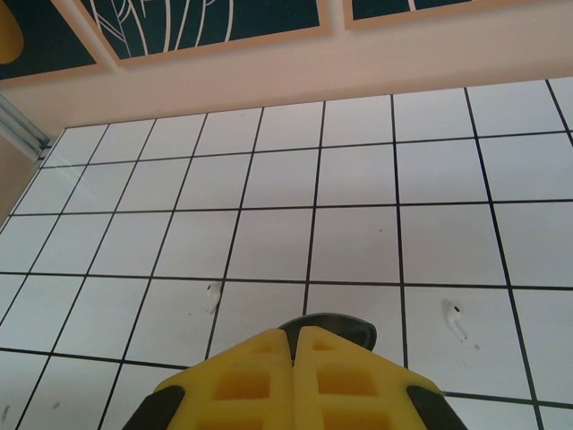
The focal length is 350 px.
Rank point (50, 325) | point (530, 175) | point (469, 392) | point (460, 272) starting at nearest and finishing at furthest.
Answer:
1. point (469, 392)
2. point (460, 272)
3. point (530, 175)
4. point (50, 325)

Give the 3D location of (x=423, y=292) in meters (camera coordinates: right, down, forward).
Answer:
(0.138, 0.074, 0.356)

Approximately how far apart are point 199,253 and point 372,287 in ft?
0.704

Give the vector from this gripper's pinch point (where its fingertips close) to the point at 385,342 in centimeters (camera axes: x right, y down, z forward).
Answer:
(9.3, 8.4, 24.5)

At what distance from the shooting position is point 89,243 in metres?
0.498

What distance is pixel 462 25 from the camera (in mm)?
440

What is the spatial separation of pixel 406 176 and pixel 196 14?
348mm

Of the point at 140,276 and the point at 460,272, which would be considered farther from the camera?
the point at 140,276

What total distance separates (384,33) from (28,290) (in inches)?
23.12

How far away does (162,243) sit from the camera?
1.532ft

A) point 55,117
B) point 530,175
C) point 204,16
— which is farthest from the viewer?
point 55,117

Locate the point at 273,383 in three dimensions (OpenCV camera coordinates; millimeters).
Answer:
(-2, 31, 65)

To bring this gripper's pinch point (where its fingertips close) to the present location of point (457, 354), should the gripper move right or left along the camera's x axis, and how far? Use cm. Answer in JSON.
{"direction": "right", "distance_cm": 15.4}

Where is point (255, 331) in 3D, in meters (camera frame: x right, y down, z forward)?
(-0.032, 0.119, 0.373)

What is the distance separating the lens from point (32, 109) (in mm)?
647

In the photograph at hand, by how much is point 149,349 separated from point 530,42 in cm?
59.6

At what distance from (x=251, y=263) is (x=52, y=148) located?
1.607 ft

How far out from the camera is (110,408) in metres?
0.363

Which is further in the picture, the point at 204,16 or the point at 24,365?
the point at 204,16

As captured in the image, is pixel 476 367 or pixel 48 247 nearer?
pixel 476 367

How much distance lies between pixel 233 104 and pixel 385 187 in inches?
11.79

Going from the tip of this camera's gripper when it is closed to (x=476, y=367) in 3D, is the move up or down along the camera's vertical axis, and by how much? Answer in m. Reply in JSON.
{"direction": "down", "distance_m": 0.097}

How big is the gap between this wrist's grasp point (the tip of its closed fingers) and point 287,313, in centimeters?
29.1

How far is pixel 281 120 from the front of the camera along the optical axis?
0.544m

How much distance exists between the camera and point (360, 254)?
15.52 inches

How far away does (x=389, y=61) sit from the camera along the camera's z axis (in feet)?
1.607

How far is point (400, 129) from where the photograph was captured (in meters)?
0.480
